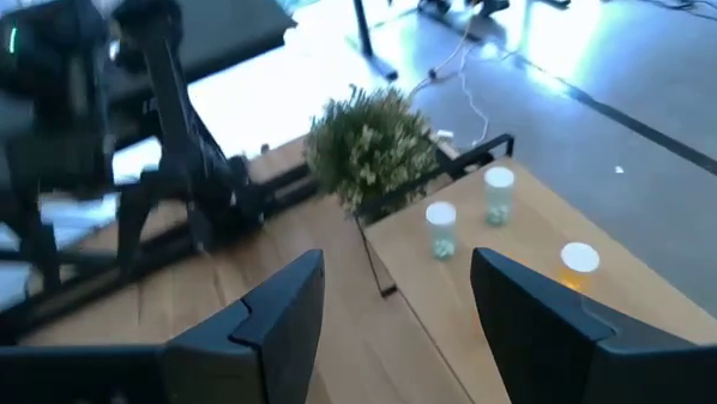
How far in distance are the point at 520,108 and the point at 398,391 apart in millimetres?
1903

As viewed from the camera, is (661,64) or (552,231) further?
(661,64)

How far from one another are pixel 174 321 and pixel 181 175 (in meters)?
0.282

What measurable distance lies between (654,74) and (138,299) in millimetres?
2477

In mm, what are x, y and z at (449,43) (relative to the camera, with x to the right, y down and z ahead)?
(610, -1067, 2587)

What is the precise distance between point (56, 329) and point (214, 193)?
315mm

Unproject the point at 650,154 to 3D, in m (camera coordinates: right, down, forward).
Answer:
(1.273, -0.209, 1.651)

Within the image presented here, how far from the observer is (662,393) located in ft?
0.154

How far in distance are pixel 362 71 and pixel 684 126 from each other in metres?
1.736

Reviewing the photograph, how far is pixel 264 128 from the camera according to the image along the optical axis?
7.506 feet

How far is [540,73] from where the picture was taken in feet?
7.144

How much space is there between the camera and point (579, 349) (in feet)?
0.202

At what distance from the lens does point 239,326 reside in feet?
0.211

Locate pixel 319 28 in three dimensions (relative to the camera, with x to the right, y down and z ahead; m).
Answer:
(-0.308, -1.374, 3.055)

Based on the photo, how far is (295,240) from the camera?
63.2 centimetres

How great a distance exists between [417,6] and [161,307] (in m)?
3.068

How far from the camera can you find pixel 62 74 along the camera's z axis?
0.337 metres

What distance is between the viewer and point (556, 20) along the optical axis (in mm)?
2510

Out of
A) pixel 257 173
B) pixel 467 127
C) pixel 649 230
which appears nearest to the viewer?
pixel 257 173

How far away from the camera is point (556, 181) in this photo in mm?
1652

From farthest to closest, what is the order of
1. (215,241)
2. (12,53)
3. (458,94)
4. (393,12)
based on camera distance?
1. (393,12)
2. (458,94)
3. (215,241)
4. (12,53)

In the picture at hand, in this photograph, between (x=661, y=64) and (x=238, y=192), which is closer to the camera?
(x=238, y=192)

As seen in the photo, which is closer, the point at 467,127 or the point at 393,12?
the point at 467,127
